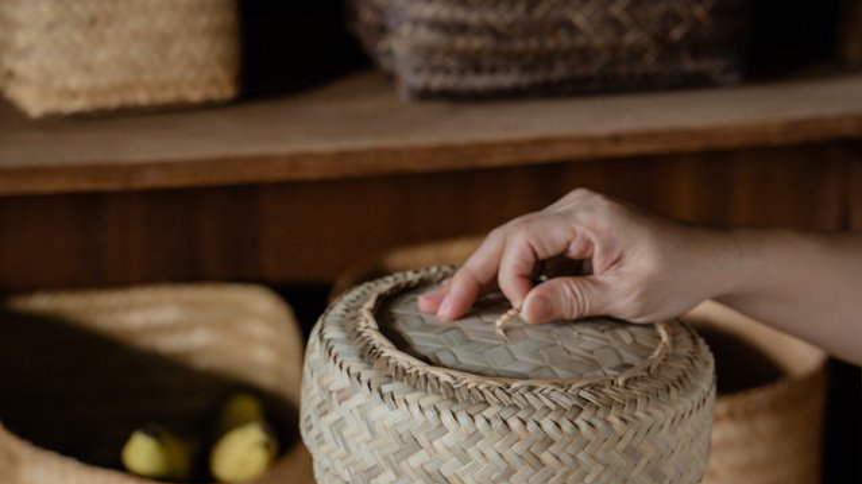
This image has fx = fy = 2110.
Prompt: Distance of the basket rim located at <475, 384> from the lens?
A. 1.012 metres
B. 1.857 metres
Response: A

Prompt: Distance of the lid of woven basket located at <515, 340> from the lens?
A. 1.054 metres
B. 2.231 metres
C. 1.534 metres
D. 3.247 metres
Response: A

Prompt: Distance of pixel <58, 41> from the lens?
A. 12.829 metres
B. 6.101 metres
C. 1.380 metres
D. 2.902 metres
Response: C

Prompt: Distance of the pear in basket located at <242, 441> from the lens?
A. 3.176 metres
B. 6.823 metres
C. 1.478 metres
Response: C

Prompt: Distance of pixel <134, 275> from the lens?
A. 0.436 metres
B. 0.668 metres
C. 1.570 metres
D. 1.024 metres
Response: C

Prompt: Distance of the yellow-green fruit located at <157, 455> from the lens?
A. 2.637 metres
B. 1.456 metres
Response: B

